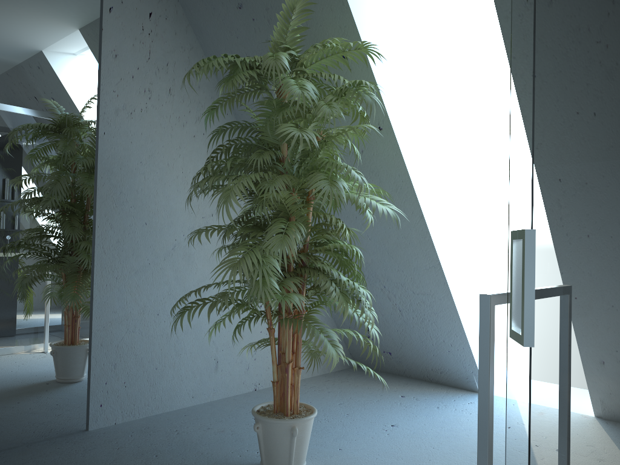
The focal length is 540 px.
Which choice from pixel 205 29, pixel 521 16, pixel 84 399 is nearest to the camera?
pixel 521 16

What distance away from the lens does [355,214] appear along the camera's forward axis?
335cm

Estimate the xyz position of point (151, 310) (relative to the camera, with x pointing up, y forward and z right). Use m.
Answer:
(-0.44, 3.02, -0.89)

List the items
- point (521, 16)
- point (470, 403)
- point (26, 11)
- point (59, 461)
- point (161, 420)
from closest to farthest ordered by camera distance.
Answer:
point (521, 16) → point (59, 461) → point (26, 11) → point (161, 420) → point (470, 403)

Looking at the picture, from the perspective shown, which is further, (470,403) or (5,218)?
(470,403)

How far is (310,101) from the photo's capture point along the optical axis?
2.02m

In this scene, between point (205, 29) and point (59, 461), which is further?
point (205, 29)

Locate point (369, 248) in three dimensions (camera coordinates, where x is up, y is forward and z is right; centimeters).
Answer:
(-10, 346, 38)

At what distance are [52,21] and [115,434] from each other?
2079mm

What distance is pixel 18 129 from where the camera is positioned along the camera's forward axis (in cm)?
252

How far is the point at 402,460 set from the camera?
2465mm

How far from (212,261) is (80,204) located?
0.88m

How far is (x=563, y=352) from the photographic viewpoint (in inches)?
28.0

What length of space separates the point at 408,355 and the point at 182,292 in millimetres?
1725

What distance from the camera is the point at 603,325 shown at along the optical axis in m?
0.71

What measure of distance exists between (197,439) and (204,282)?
953 millimetres

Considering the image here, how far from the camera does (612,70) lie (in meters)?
0.71

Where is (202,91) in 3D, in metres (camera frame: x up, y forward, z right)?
(0.86, 3.28, -0.66)

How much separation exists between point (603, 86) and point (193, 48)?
2.89 meters

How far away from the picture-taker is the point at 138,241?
9.71ft

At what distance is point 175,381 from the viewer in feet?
10.3

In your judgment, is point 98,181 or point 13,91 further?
point 98,181

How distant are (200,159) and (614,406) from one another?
2.86 m
